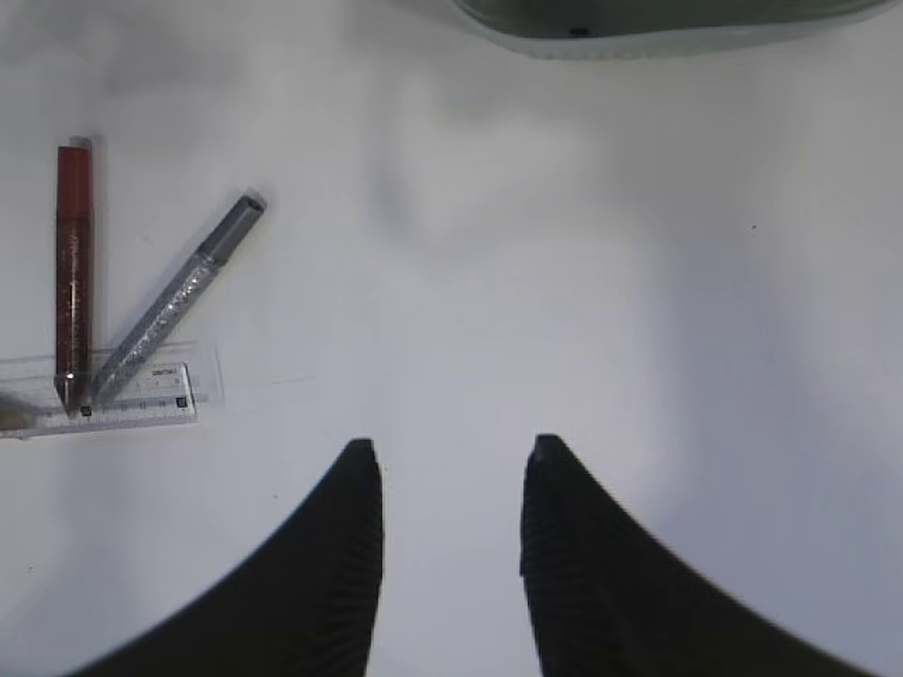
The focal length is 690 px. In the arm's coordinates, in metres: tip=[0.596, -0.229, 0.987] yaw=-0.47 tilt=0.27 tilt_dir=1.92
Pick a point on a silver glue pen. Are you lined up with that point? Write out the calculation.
Silver glue pen: at (205, 264)
Where the gripper would land: (525, 266)
Offset right in the image ≈ -0.144 m
Offset up in the image ≈ -0.001 m
Image right, in the arm's axes = (cos(yaw), sin(yaw)) = (cos(-0.47), sin(-0.47)) = (0.892, -0.453)
Image up, in the arm's axes = (-sin(yaw), cos(yaw)) = (0.453, 0.892)
Move = offset right × image right + offset up × image up = -0.144 × (0.892, -0.453) + (-0.001) × (0.453, 0.892) = (-0.129, 0.064) m
Goal = tip + move = (0.596, -0.229) + (-0.129, 0.064) = (0.467, -0.165) m
Distance to move = √((-0.129)² + 0.064²) = 0.144 m
Lined up (within 0.02 m)? 0.144 ≥ 0.02, so no
